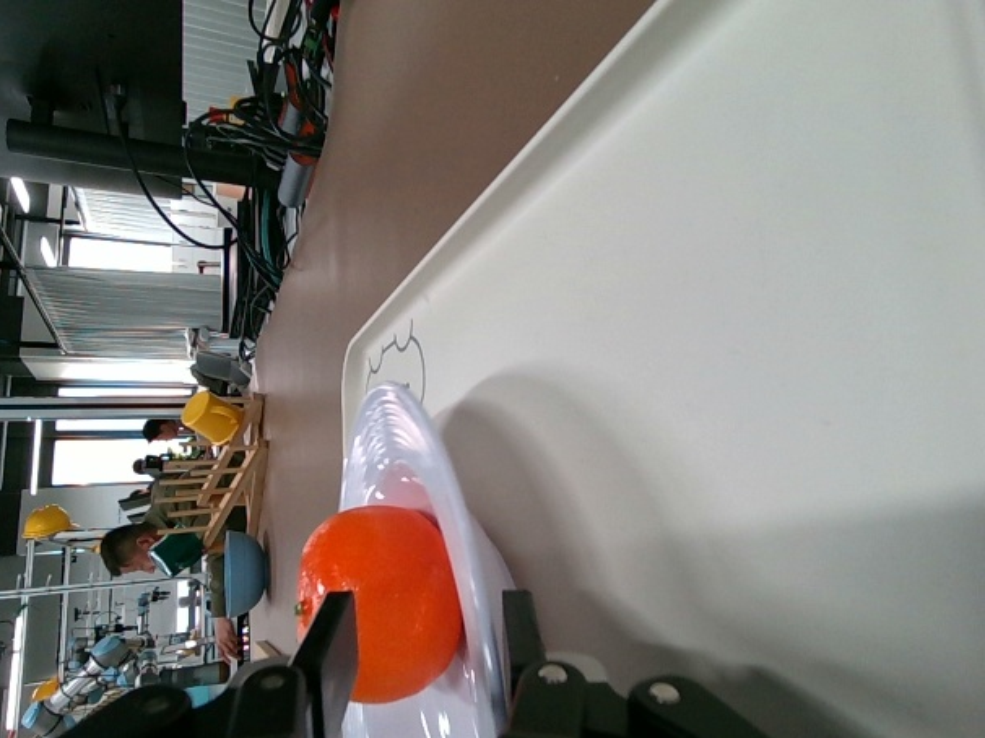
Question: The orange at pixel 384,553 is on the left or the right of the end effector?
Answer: Left.

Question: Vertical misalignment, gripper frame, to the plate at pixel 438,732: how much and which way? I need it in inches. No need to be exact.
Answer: Down: 4 inches.

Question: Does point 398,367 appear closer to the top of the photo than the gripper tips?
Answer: Yes.

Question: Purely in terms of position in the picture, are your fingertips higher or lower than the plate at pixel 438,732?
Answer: Higher.

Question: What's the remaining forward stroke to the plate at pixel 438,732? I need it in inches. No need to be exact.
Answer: About 3 inches.

